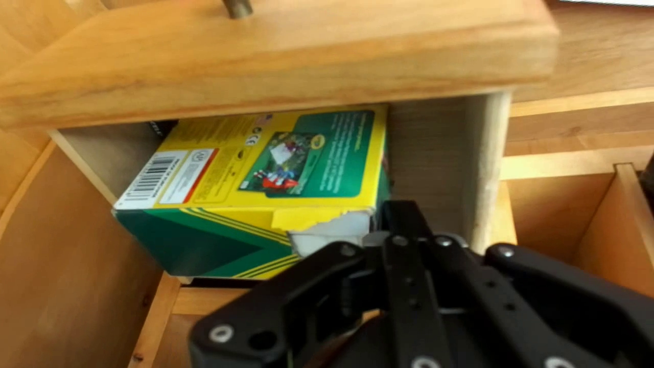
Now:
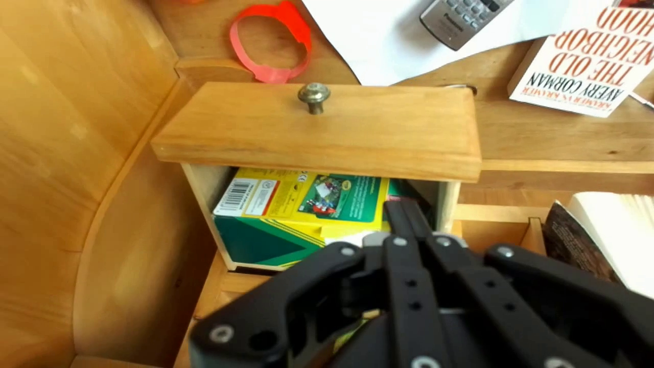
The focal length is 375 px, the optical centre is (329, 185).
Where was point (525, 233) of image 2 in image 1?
[608, 189]
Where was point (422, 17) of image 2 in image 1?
out of view
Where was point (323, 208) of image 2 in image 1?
[278, 181]
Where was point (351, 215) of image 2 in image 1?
[323, 188]
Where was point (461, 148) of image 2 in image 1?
[510, 16]
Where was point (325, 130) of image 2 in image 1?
[250, 34]
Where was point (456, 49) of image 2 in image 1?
out of view
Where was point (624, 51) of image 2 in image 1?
out of view
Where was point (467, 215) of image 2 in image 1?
[516, 173]
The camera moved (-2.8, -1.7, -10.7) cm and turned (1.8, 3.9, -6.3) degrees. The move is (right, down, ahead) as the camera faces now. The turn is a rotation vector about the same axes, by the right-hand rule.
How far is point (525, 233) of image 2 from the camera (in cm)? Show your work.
Match in image 1: (608, 189)
Lens distortion: small
Corrected for the turn = (608, 189) rotated by (-1.8, -3.9, 6.3) degrees = (568, 228)
Parallax in x = 568 - 525 = 43 px
Pixels from centre = 568 - 329 = 239 px
Depth = (focal length × move right - pixels from centre × move ahead) / parallax = (375 × (-2.8) - 239 × (-10.7)) / 43 = (-1050 - (-2557.3)) / 43 = 1507.3 / 43 = 35.1 cm
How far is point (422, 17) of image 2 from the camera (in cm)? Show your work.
Match in image 1: out of view, so can't triangulate
Estimated depth ≈ 33.5 cm
